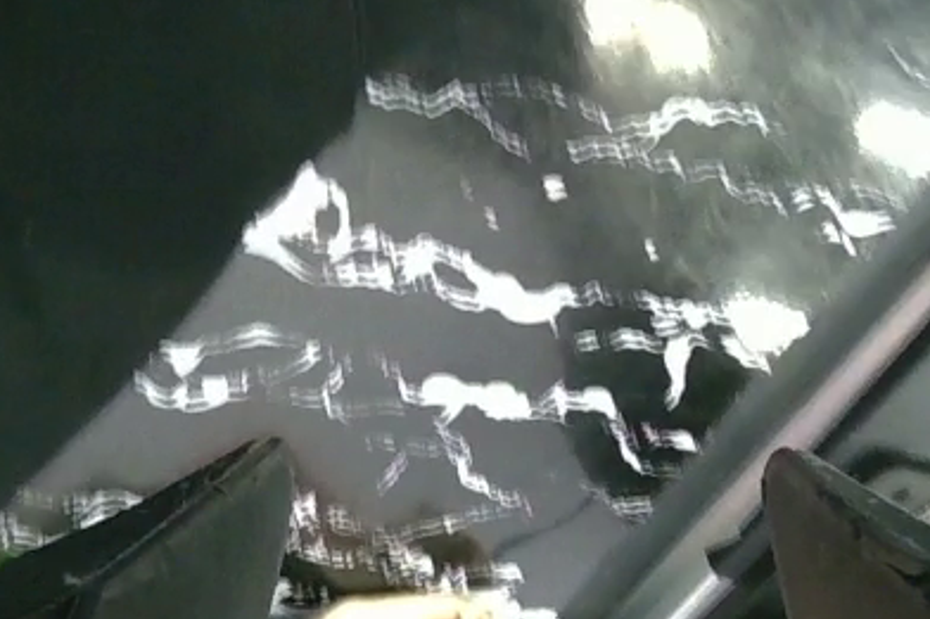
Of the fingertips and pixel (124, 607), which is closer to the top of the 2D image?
the fingertips
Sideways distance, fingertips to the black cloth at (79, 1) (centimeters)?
left: 7.5 centimeters
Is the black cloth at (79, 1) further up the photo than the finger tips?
yes
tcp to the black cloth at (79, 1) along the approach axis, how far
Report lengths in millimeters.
around 60 millimeters
